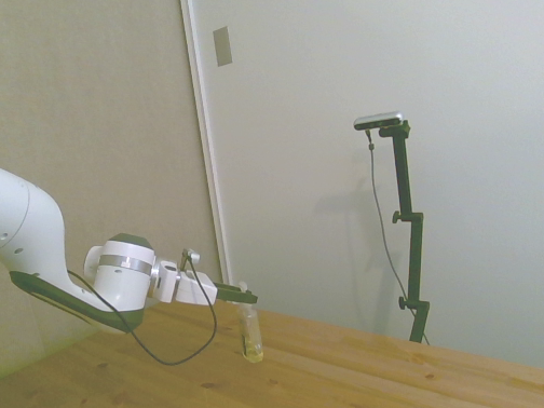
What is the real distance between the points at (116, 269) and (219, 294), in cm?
22.5
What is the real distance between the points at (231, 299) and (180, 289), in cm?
12.4
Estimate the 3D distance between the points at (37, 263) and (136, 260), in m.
0.192
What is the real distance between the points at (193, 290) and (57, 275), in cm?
26.2
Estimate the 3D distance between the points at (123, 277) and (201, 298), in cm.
15.3
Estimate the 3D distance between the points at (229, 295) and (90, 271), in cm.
27.9
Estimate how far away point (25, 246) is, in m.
0.564
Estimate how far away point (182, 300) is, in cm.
80.7
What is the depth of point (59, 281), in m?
0.621
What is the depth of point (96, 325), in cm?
72.6
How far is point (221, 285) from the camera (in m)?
0.938
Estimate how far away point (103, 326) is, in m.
0.724
